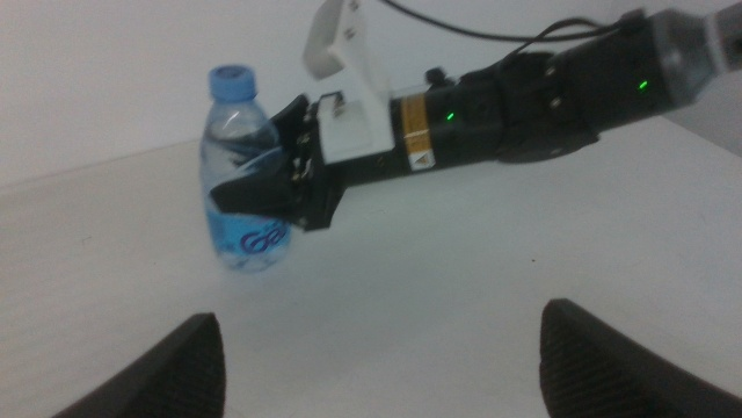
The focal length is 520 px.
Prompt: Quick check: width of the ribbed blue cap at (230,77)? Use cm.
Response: 2.9 cm.

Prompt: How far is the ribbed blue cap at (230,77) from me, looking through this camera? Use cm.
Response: 35.1 cm.

